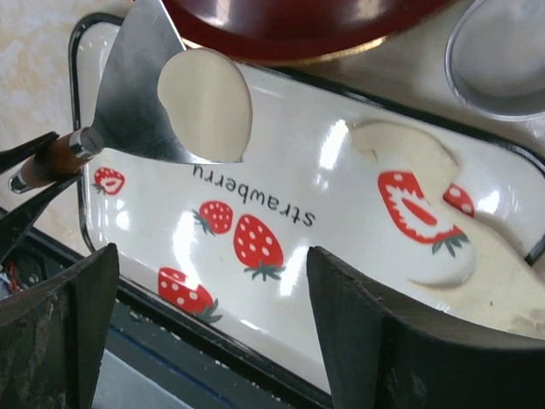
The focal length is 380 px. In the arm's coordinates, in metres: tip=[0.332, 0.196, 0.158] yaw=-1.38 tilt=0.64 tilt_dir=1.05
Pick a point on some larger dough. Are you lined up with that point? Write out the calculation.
Larger dough: at (505, 299)
Where the gripper would land, going straight down: (315, 151)
Offset right in the picture ≈ 0.127 m
Offset up in the picture ≈ -0.062 m
Picture right, in the arm's axes = (cos(yaw), sin(yaw)) = (cos(-1.38), sin(-1.38)) = (0.190, -0.982)
Picture up, in the arm's axes = (-sin(yaw), cos(yaw)) = (0.982, 0.190)
Move = offset right * picture right + offset up * picture up = 0.127 * (0.190, -0.982) + (-0.062) * (0.982, 0.190) = (-0.037, -0.136) m
New position = tip + move = (0.332, 0.196) + (-0.037, -0.136) = (0.295, 0.060) m
Length of the move = sqrt((-0.037)^2 + (-0.136)^2) = 0.141 m
Lined up (within 0.02 m)? 0.141 >= 0.02, so no
